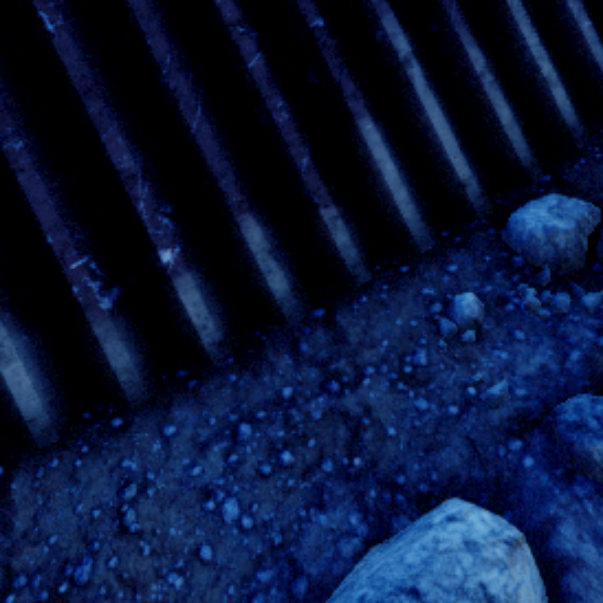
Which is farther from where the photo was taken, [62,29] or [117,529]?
[62,29]

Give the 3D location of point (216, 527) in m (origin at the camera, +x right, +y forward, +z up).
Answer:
(-0.36, 3.93, -1.05)

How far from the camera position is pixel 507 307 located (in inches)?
166

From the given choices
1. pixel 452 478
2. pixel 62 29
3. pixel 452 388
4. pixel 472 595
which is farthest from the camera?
pixel 62 29

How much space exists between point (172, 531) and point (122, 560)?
0.81 ft

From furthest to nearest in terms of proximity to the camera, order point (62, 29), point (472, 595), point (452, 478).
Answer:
1. point (62, 29)
2. point (452, 478)
3. point (472, 595)

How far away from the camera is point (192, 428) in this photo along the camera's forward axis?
439cm

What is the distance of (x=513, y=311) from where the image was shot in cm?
418

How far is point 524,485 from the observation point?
3458 mm

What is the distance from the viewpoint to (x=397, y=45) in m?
4.72

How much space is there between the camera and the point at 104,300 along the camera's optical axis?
458cm

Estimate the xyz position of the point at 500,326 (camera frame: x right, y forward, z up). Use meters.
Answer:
(1.18, 4.14, -0.14)

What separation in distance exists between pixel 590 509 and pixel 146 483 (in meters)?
2.29

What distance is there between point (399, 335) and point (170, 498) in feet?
4.81

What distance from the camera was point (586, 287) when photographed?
4074mm

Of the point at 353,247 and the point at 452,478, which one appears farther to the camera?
the point at 353,247

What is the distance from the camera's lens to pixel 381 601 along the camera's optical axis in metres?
2.64

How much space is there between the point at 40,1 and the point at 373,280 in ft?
8.89

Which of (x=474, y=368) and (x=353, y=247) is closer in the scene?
(x=474, y=368)

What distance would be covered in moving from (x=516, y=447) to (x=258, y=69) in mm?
2814

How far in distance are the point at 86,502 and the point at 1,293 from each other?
1.28 metres

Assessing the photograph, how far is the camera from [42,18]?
14.4 feet

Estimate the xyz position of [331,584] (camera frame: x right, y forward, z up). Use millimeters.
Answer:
(178, 3545, -1217)
